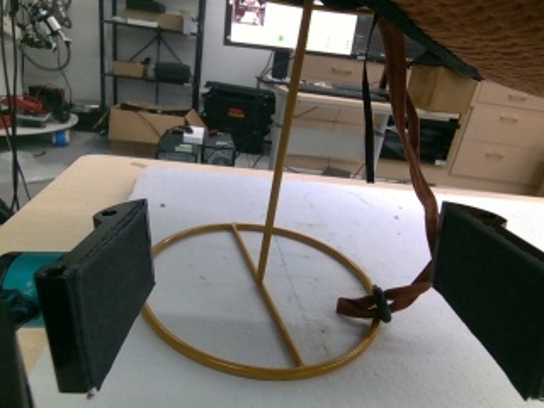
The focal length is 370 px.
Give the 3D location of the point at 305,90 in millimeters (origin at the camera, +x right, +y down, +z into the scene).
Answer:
(140, -483, 1583)

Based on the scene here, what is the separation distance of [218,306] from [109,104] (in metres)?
3.22

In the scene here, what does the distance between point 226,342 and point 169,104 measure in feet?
10.42

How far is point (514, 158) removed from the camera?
296.0cm

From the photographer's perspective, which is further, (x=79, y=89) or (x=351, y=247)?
(x=79, y=89)

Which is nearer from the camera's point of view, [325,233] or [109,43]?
[325,233]

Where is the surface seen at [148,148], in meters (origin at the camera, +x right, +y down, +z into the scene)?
(-0.877, -0.393, 2.588)

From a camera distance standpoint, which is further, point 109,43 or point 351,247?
point 109,43

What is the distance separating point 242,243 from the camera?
28.9 centimetres

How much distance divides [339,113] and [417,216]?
2393 mm

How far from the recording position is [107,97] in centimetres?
301.5

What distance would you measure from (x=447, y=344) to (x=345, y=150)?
6.660ft

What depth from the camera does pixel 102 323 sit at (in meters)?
0.07

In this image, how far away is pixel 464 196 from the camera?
51.9 centimetres

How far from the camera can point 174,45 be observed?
10.101 ft

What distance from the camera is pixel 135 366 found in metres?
0.17

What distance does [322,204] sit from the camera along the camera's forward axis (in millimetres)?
400

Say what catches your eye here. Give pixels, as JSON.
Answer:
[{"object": "dangling chin strap", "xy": [415, 170]}]
